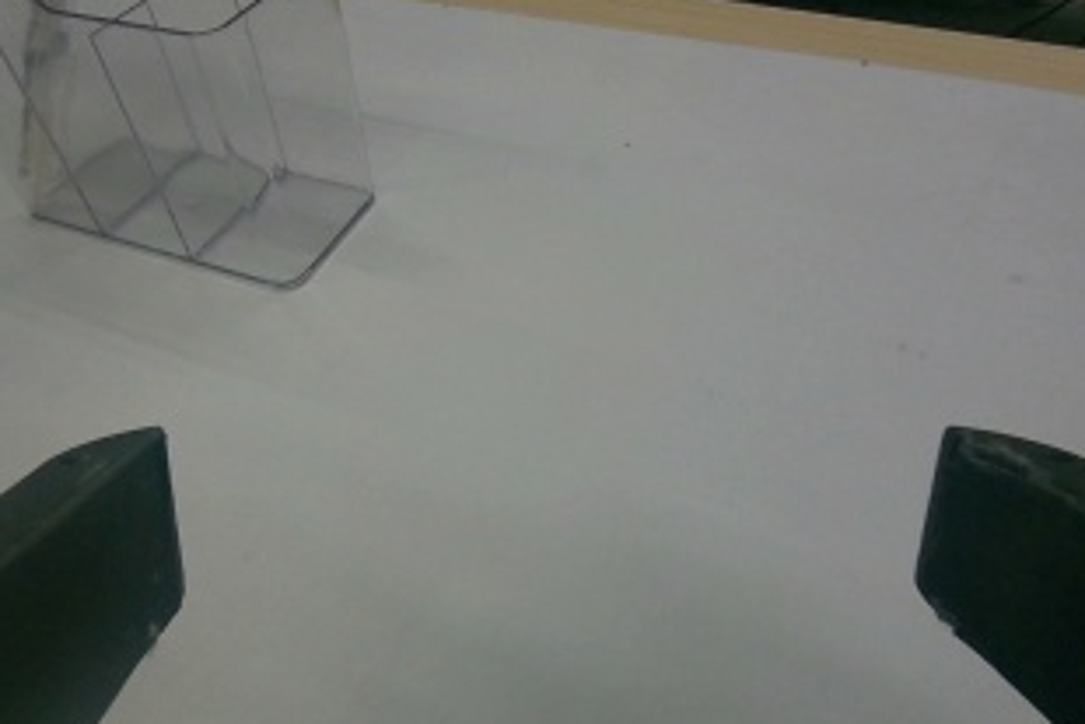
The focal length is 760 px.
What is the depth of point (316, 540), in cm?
19.0
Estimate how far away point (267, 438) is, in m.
0.21
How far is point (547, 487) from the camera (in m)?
0.20
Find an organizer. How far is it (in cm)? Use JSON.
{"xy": [190, 124], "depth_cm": 21.5}
